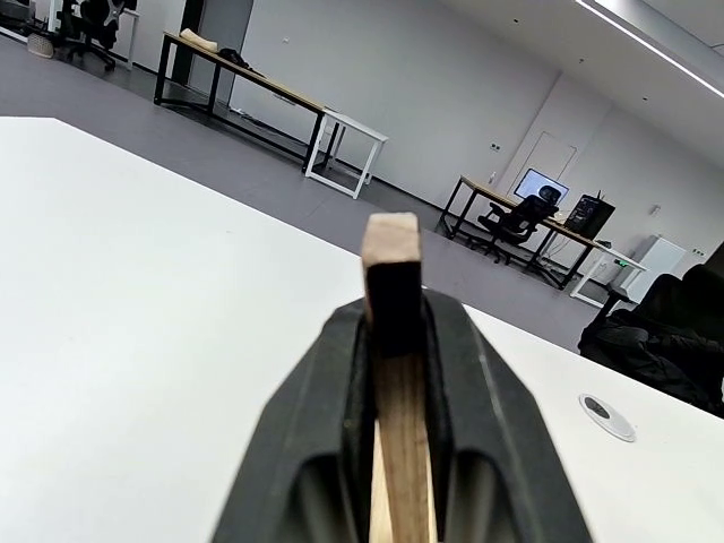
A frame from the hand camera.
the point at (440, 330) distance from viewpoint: 71mm
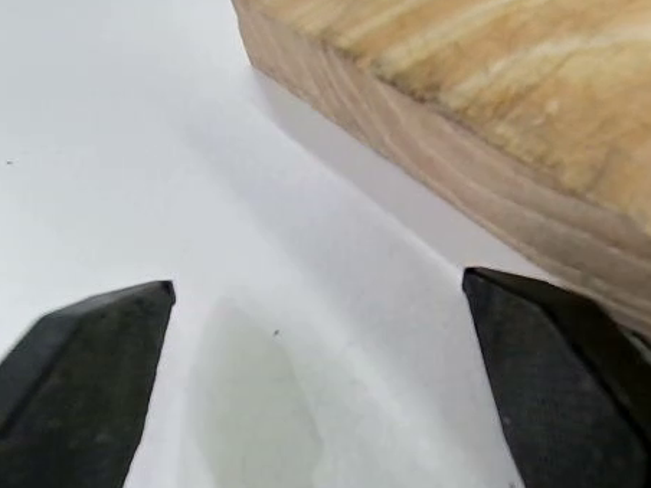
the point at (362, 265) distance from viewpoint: 118mm
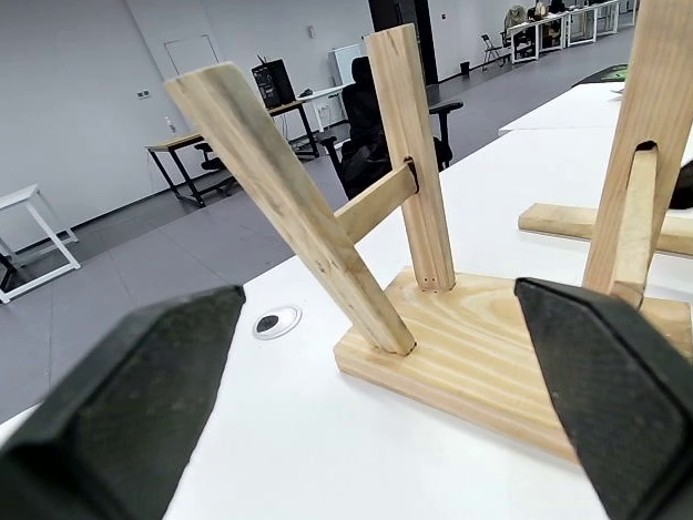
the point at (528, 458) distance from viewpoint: 196mm
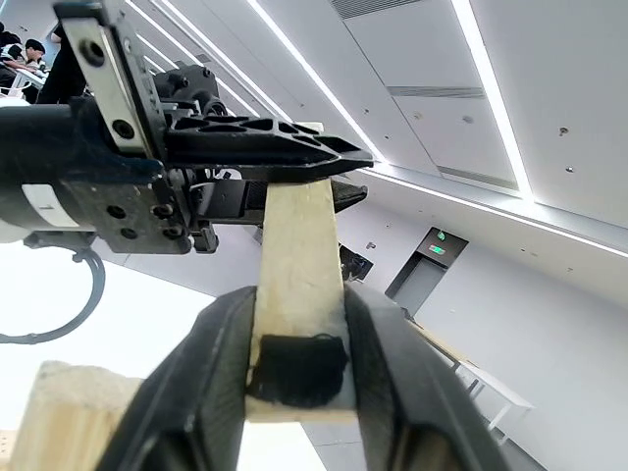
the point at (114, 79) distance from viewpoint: 99mm
